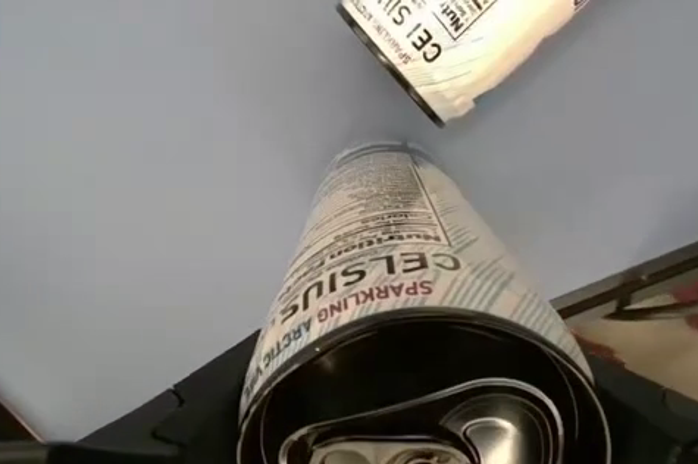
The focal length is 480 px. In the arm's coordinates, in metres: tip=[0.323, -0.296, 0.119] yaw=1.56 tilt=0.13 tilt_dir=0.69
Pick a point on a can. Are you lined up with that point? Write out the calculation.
Can: at (423, 417)
Going straight down, the gripper lands at: (401, 352)
Gap right in the image ≈ -0.003 m
Gap up in the image ≈ 0.013 m (as if seen from straight overhead; perspective puts the point's pixel below the landing spot)
Image right, in the arm's axes = (cos(yaw), sin(yaw)) = (cos(1.56), sin(1.56)) = (0.011, 1.000)
Image up, in the arm's axes = (-sin(yaw), cos(yaw)) = (-1.000, 0.011)
Move = gap right × image right + gap up × image up = -0.003 × (0.011, 1.000) + 0.013 × (-1.000, 0.011) = (-0.013, -0.003) m
New position = tip + move = (0.323, -0.296) + (-0.013, -0.003) = (0.310, -0.299) m
Length of the move = √((-0.013)² + (-0.003)²) = 0.013 m
Lined up (within 0.02 m)? 0.013 < 0.02, so yes
